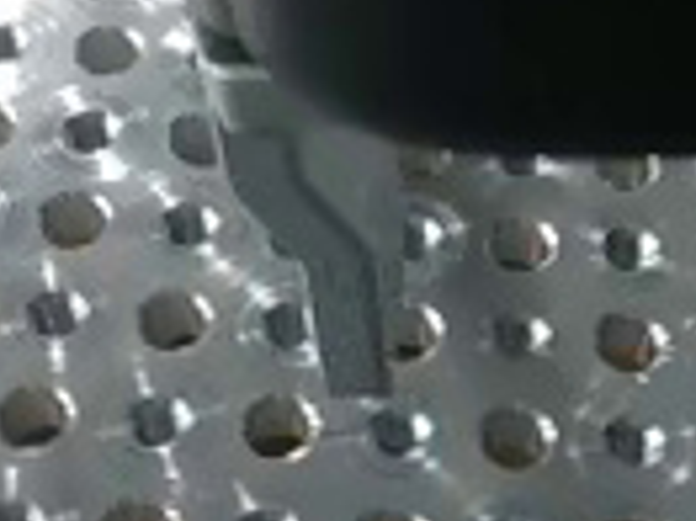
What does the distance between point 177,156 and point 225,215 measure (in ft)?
0.04

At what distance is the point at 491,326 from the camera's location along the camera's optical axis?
20.3 centimetres

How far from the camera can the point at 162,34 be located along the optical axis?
0.23m

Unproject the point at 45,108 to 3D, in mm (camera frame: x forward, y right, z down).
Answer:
(223, -40, -20)

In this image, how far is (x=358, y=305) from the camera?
151mm

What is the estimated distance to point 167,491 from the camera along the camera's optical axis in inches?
7.56

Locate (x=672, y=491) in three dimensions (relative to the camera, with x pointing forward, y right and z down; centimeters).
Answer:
(19.0, 3.9, 2.8)

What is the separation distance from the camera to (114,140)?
0.723 feet

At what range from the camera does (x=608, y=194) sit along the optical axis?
0.21m

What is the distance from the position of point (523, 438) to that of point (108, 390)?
1.98 inches

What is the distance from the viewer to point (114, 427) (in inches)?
7.74

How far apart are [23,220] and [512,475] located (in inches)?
2.80

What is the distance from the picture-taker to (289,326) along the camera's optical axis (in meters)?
0.21

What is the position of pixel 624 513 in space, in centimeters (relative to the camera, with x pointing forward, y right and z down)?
(18.8, 3.3, 3.0)

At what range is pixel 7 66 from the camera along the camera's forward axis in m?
0.23
